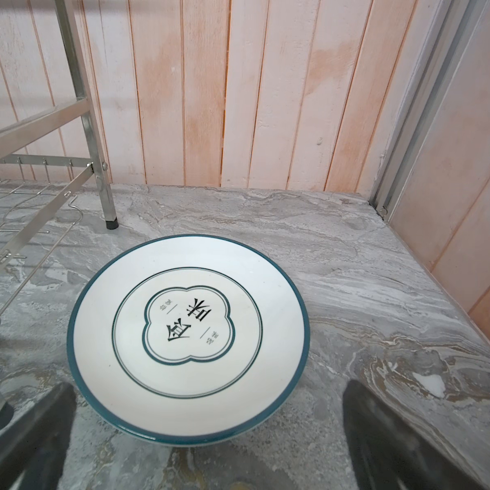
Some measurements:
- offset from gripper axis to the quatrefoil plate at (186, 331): Left by 1.6 cm / down by 8.9 cm.
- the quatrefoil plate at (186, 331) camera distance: 24.2 cm.
